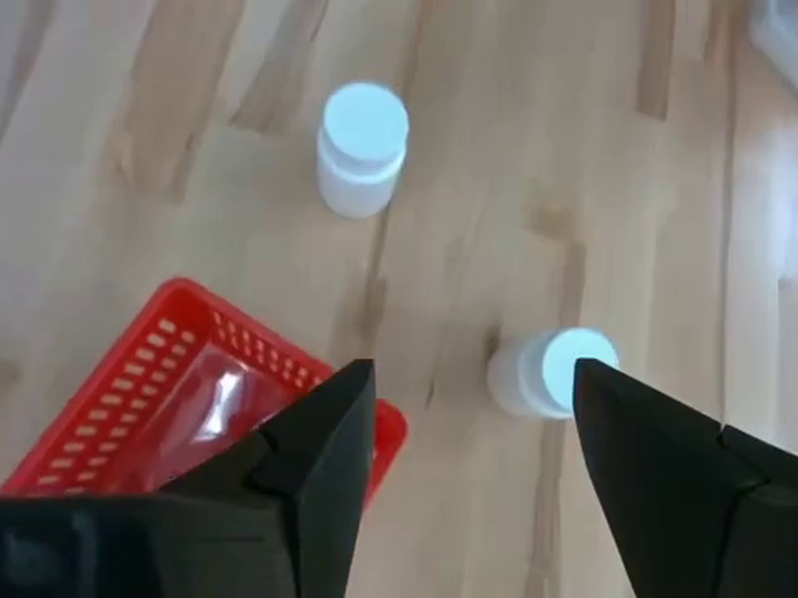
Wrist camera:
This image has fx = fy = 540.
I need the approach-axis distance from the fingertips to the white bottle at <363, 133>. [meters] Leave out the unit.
0.140
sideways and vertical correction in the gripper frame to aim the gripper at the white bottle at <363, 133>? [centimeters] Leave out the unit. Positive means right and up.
-4.2, 3.9
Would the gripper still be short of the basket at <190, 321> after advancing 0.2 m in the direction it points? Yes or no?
no
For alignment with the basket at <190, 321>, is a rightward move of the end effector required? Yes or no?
no
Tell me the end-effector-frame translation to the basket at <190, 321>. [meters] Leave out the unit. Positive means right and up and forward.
-0.117, -0.036, 0.116
